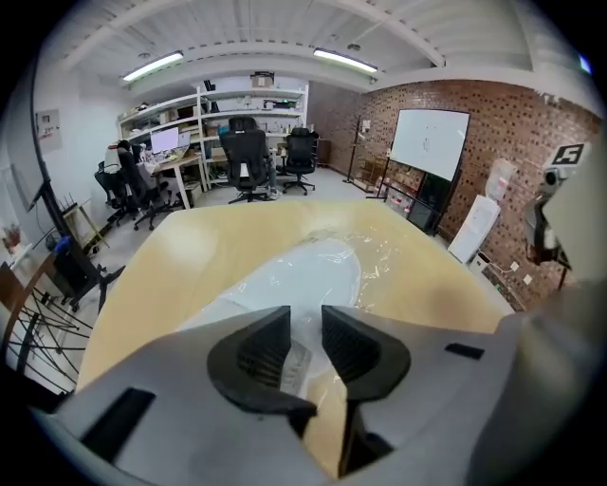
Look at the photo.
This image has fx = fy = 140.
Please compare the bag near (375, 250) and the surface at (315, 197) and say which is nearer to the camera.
Looks like the bag near (375, 250).
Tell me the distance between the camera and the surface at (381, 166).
That's 2.61 m.
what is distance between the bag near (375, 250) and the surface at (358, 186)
It's about 3.63 m.
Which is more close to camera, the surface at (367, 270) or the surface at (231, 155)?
Closer: the surface at (367, 270)
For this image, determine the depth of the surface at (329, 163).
That's 5.07 m.
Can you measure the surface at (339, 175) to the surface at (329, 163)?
Roughly 1.19 m.
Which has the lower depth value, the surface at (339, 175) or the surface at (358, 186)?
Should be the surface at (358, 186).
